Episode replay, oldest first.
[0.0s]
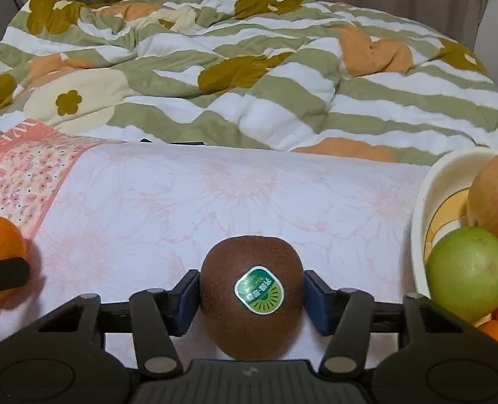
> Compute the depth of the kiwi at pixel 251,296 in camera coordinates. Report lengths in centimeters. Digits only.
12.4
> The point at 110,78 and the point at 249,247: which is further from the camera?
point at 110,78
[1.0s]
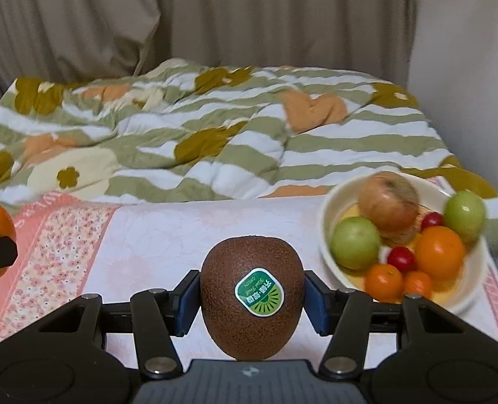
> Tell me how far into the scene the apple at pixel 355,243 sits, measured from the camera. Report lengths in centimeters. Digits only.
27.0
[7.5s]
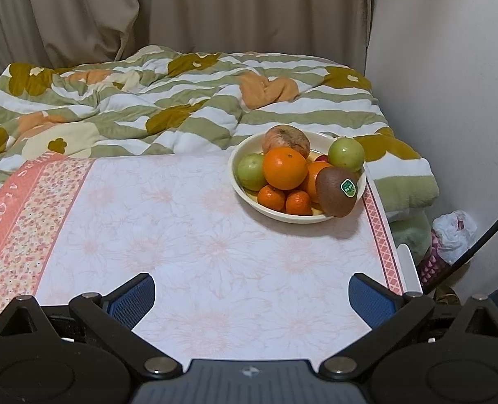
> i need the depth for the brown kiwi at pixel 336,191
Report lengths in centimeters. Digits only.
34.8
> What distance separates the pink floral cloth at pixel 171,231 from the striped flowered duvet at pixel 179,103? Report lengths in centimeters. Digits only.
71.5
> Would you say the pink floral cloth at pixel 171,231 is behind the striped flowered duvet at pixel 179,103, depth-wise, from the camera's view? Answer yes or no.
no
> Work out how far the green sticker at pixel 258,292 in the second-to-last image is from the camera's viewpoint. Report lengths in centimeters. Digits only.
11.6
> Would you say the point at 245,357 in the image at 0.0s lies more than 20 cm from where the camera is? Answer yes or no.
no
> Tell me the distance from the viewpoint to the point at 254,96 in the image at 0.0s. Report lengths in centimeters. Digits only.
49.1
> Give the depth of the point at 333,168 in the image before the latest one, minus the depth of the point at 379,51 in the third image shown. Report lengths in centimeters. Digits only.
-45.5
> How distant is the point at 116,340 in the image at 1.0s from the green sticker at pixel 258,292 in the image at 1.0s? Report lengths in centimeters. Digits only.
21.4
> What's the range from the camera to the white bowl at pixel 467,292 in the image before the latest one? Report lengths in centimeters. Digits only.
23.8
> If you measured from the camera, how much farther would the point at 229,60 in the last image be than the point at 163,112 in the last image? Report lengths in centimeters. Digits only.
29.9
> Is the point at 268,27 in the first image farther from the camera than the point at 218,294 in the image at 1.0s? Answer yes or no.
yes
